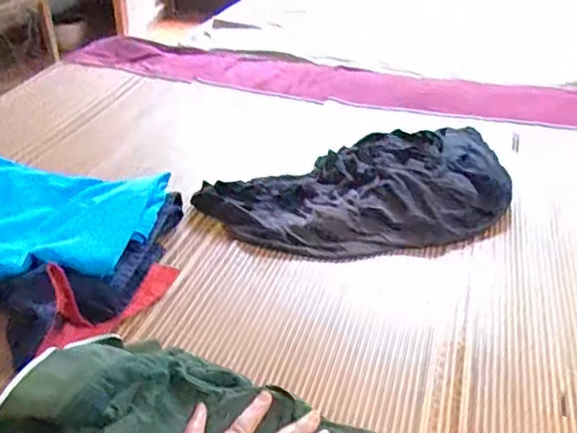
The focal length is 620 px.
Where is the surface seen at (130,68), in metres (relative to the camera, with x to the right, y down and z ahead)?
(-0.313, -0.295, 1.228)

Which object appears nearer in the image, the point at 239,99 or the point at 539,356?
the point at 539,356

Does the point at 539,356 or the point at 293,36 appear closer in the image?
the point at 539,356

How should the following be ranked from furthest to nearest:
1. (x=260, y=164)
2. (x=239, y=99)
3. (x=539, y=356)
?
(x=239, y=99) > (x=260, y=164) > (x=539, y=356)

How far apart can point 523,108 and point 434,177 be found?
445mm

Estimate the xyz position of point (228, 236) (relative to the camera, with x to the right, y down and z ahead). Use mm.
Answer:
(-75, 26, 783)

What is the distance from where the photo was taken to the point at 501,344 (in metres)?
0.64

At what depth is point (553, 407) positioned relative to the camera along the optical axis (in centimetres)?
57.5

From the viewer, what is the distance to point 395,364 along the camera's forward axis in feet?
2.02

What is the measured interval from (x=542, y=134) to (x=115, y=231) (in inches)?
29.57

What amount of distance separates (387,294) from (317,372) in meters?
0.14

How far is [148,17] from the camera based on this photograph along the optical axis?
2462 millimetres

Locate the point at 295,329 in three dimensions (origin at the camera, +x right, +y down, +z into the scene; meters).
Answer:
(0.007, 0.120, 0.661)

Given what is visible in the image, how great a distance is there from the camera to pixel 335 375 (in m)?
0.60

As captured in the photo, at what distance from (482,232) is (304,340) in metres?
0.31

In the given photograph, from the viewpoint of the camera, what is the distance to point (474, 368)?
0.61 meters

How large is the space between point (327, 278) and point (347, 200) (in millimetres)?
147

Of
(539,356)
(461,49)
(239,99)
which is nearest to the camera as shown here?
(539,356)

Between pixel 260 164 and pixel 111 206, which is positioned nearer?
pixel 111 206

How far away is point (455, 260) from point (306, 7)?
118.7 cm

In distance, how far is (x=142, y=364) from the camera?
52.9 cm

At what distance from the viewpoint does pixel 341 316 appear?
26.74 inches

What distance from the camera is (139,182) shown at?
2.591ft
